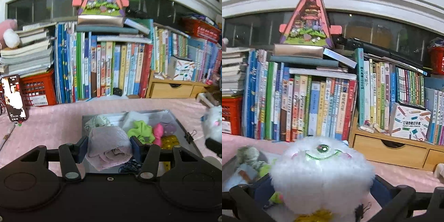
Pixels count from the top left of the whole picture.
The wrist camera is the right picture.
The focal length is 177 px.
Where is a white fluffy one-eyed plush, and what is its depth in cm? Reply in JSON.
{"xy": [321, 175], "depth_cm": 11.8}
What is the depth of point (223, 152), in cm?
45.2
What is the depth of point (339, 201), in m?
0.12
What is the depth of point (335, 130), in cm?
56.0
